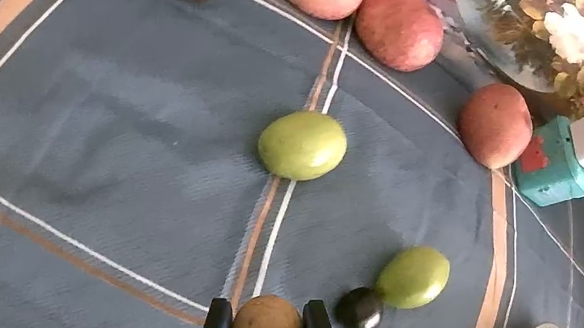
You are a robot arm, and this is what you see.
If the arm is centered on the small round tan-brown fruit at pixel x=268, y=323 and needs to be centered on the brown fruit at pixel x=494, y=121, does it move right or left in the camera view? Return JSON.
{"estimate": "right"}
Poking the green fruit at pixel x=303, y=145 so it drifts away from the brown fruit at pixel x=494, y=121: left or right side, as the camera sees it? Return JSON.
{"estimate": "right"}
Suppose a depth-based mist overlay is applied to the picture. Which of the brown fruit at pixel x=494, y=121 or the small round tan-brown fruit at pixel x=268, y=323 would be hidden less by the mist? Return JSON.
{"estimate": "the small round tan-brown fruit"}
